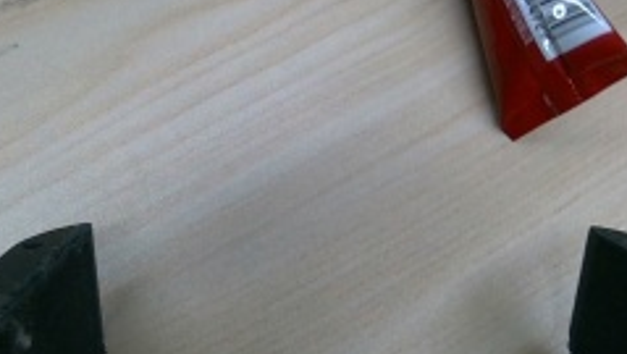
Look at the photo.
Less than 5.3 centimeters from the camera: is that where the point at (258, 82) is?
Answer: No
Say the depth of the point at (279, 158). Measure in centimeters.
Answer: 11.7 centimeters
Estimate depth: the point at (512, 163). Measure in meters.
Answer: 0.121 meters
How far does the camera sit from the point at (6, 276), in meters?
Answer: 0.068 meters
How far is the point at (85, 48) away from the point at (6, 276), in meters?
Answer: 0.070 meters
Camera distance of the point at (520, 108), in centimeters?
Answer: 12.0 centimeters
